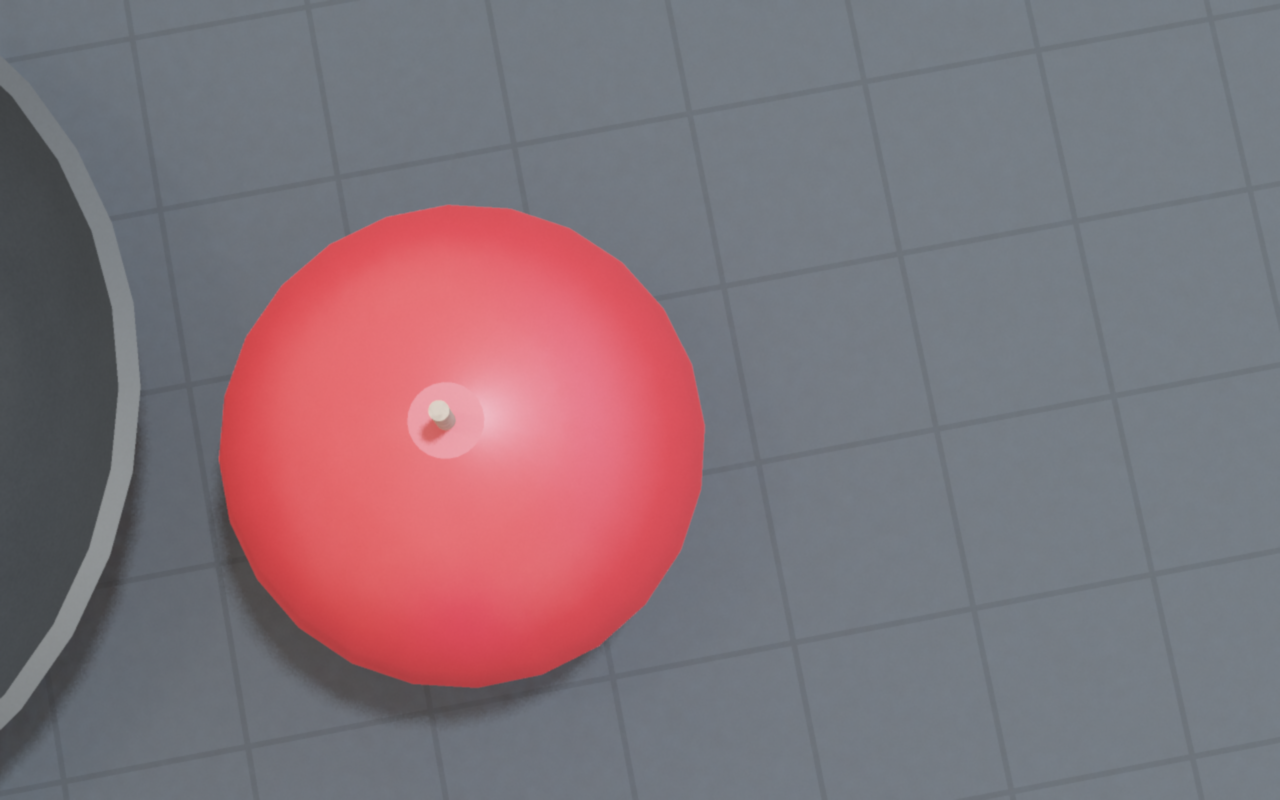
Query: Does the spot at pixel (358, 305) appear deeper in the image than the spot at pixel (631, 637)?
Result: no
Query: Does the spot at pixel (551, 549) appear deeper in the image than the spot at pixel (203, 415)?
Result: no
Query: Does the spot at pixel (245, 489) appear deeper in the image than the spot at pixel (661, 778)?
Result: no
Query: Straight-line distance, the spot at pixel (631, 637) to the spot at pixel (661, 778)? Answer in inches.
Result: 0.9 inches
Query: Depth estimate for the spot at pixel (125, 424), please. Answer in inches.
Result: 11.3 inches
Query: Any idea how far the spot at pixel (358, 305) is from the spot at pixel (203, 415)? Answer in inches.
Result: 2.6 inches
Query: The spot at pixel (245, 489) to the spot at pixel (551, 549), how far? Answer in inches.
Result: 1.6 inches
